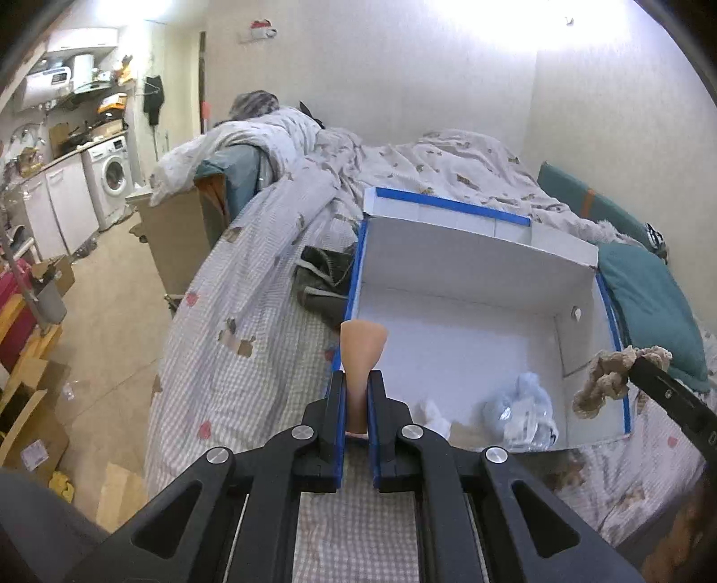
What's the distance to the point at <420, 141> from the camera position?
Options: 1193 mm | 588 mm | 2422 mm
1193 mm

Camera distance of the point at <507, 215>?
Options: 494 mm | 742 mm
494 mm

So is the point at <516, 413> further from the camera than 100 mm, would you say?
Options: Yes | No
Yes

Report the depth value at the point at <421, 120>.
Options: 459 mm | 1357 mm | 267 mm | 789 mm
1357 mm

